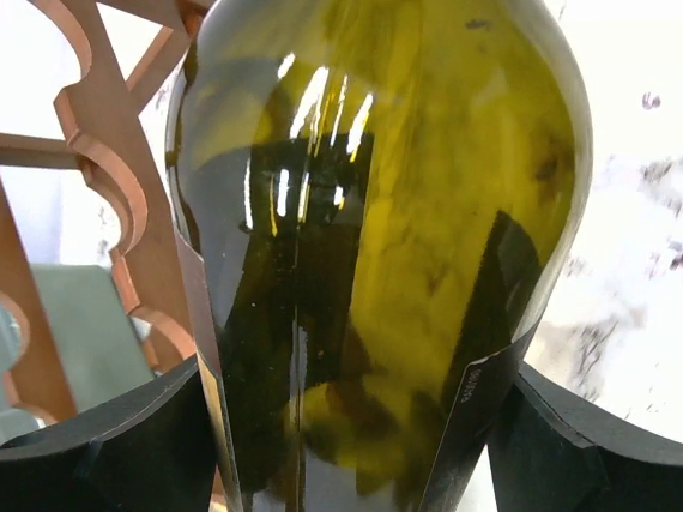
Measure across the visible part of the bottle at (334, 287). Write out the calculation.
Real span ≈ 6.1 cm
Edges: (188, 287), (550, 287)
Span in pixels = 550 - 188 = 362 px
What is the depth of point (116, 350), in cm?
47.7
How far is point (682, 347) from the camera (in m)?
0.233
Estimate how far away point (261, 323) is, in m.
0.072
